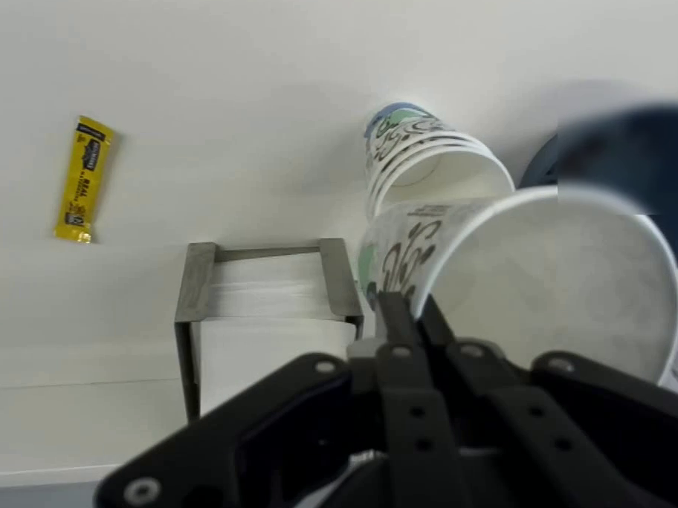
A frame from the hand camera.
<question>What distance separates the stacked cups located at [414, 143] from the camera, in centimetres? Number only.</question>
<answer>33.0</answer>
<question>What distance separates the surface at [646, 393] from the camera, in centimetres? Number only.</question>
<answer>11.2</answer>
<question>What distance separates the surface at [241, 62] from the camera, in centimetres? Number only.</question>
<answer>39.9</answer>
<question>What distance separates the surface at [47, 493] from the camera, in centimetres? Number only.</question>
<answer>47.8</answer>
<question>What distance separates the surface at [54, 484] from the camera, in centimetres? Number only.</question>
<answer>47.6</answer>
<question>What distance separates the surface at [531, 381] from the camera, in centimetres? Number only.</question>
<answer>12.4</answer>
